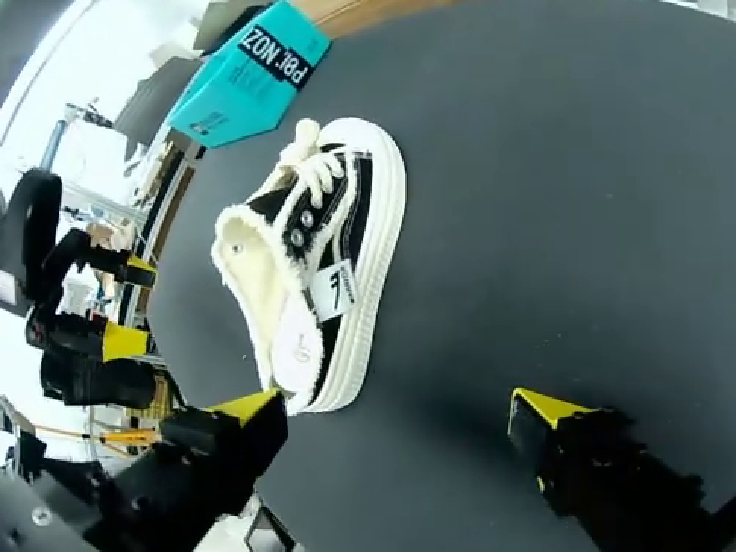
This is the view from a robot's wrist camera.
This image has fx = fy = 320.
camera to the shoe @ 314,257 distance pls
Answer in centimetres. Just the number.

21.2

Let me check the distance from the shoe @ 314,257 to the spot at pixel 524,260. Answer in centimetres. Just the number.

14.0

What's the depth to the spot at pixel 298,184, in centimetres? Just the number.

21.1

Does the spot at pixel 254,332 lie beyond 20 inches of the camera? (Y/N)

N

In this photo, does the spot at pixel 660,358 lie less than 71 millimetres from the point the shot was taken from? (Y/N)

N

